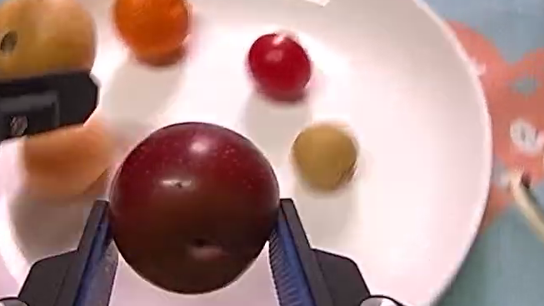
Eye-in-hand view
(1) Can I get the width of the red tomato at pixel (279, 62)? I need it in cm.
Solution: about 3.1 cm
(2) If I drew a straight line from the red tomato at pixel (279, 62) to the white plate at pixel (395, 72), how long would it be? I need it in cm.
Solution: about 6.2 cm
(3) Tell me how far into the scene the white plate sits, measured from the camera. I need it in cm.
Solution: about 24.8 cm
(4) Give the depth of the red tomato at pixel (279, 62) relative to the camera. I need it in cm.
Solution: about 24.2 cm
